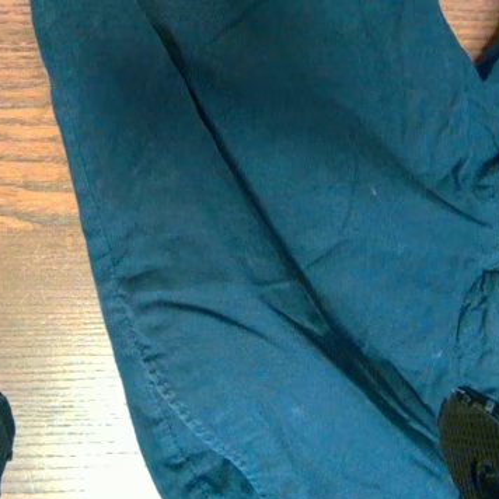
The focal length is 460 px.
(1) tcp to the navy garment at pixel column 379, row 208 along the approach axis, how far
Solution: Approx. 19.6 centimetres.
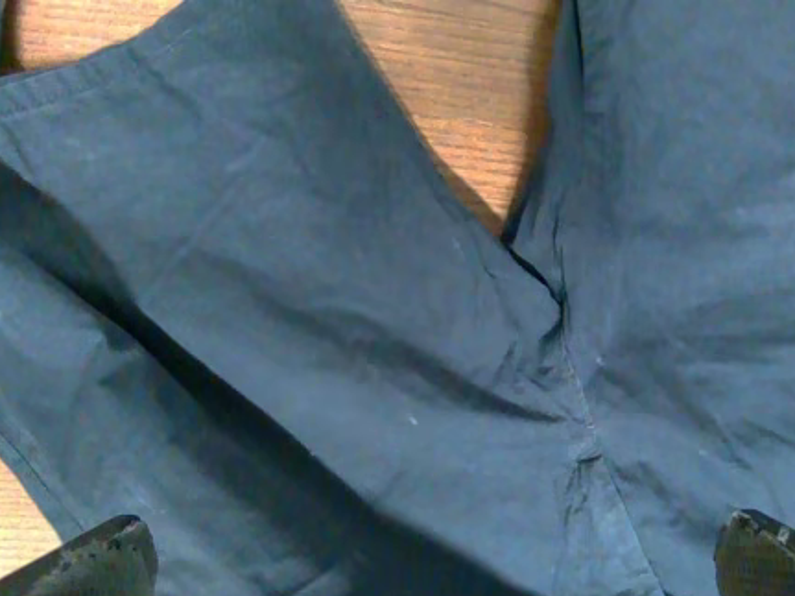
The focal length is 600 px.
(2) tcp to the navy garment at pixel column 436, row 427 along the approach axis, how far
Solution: Approx. 18.1 centimetres.
